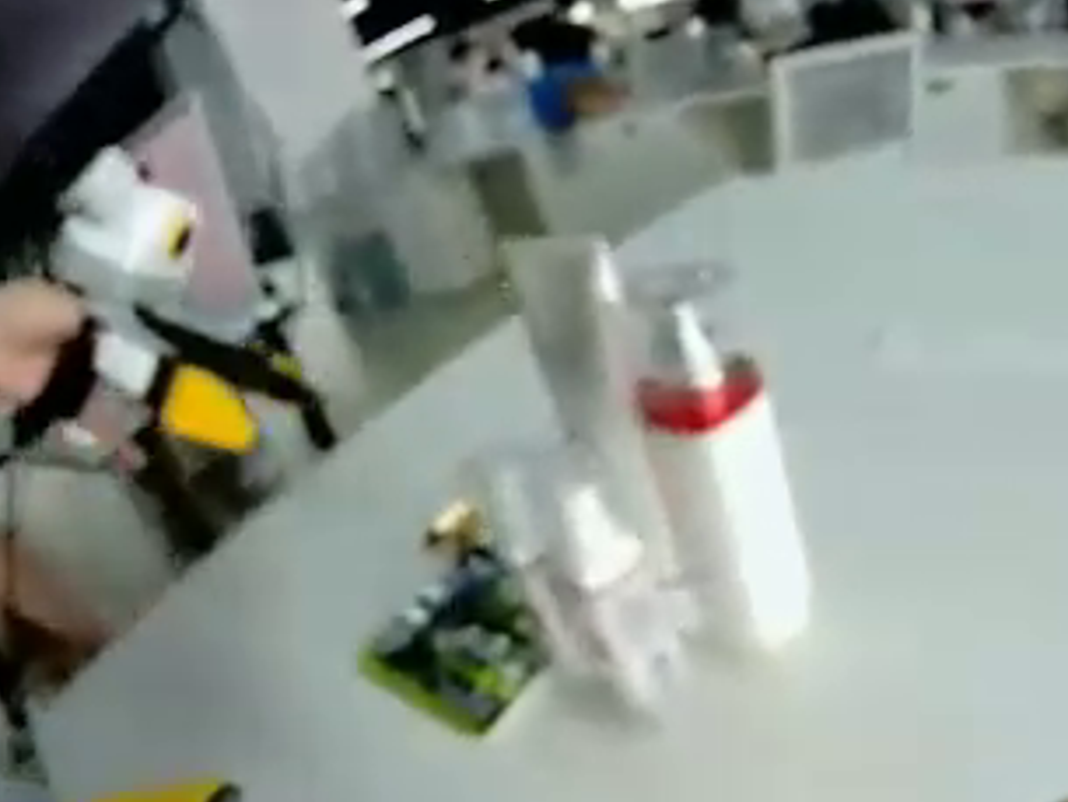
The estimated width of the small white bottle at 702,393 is 0.046 meters.
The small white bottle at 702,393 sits 0.250 meters from the camera.
